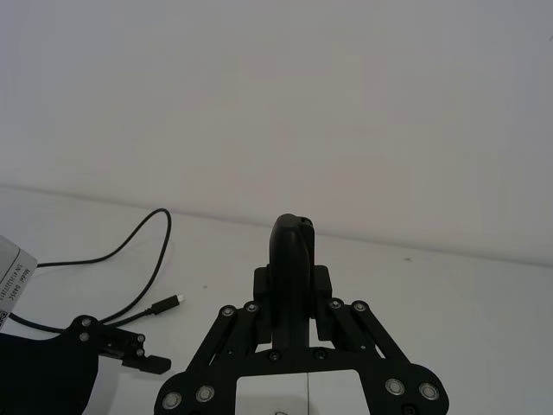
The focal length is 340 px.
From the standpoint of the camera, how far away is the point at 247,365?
0.361 feet

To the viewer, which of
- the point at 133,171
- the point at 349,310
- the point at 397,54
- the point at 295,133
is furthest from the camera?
the point at 133,171

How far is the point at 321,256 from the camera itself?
52.3 cm

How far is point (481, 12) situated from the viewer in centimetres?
41.3

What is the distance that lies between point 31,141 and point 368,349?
73.8 cm

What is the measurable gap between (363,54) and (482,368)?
41.3 cm

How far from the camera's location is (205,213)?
636 millimetres

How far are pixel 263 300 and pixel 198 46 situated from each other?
1.523 feet

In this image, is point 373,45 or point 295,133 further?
point 295,133

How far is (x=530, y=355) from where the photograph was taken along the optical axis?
385 mm

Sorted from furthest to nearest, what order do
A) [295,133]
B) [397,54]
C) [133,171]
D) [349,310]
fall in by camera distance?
[133,171] > [295,133] > [397,54] > [349,310]

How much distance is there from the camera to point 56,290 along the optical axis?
441 mm

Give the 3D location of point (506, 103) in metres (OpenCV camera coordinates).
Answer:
(0.307, -0.140, 0.451)

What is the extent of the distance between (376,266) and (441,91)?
0.27m

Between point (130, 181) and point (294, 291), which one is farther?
point (130, 181)

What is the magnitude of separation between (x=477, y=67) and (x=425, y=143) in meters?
0.12

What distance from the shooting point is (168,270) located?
1.601 feet

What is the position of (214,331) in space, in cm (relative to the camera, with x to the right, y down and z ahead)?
(-2.6, 5.0, 13.6)

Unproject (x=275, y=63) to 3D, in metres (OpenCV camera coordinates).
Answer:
(-0.004, -0.211, 0.495)

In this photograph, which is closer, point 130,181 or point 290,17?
point 290,17

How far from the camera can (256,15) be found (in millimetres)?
471

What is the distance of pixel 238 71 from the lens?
1.676 ft

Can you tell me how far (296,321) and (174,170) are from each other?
20.17 inches
